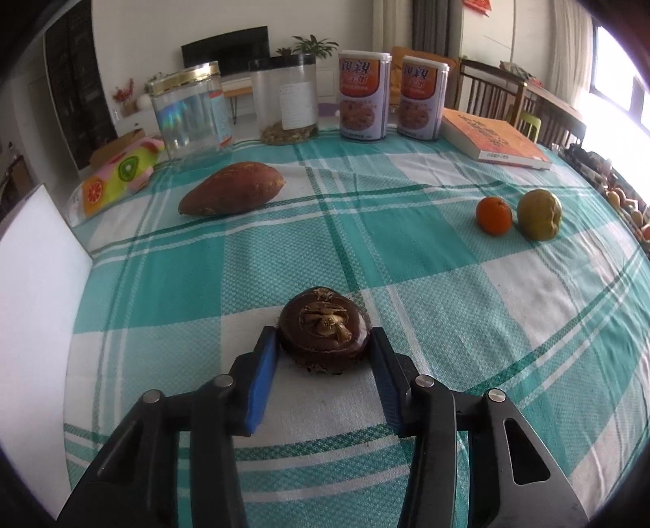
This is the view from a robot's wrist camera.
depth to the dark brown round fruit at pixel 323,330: 108 mm
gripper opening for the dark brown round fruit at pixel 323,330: 44 mm
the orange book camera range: 266 mm
